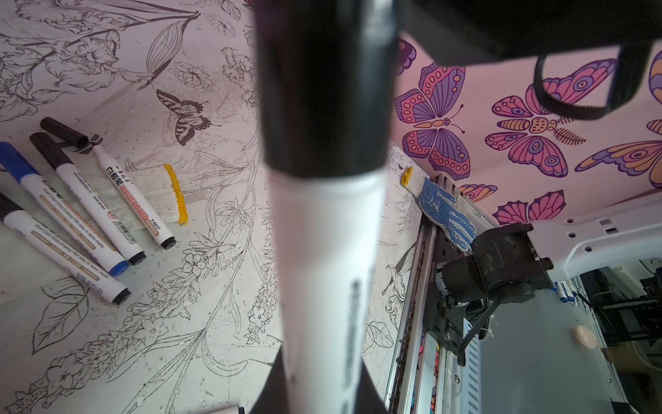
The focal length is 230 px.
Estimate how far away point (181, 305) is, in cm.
22.0
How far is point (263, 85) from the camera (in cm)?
3.4
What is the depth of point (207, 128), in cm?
33.0
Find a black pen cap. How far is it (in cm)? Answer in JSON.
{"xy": [51, 154], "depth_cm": 20.4}
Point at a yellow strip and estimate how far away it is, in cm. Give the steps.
Location: (168, 167)
Edges: (169, 164), (184, 224)
Apparent span = sqrt((184 - 169)**2 + (224 - 164)**2) = 62 px
Physical span ~ 6.8 cm
Depth = focal length * physical span / apparent span = 230 * 6.8 / 62 = 25.2 cm
